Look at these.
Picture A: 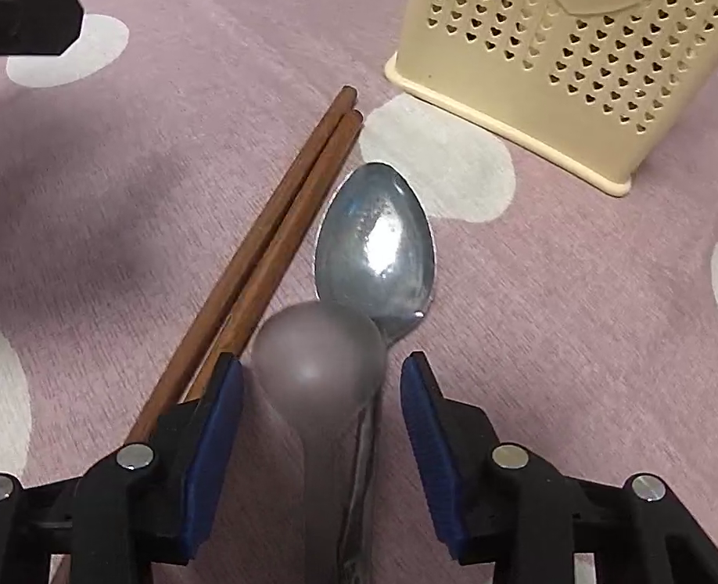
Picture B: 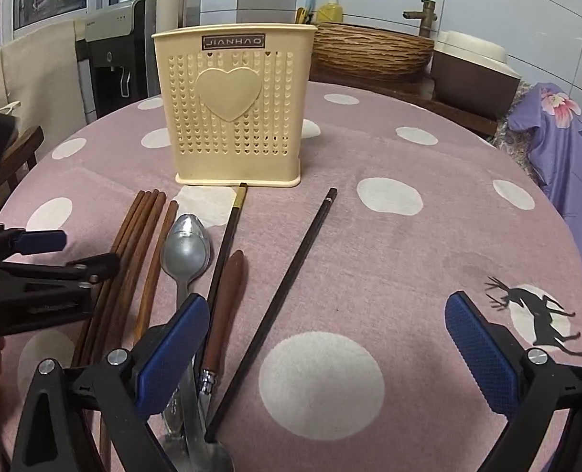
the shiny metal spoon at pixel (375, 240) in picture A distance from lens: 14.1 cm
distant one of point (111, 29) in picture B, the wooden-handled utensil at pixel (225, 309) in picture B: Point (111, 29) in picture B
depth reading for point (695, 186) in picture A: 22.7 cm
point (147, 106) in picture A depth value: 17.4 cm
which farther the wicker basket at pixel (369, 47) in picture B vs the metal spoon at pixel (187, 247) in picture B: The wicker basket
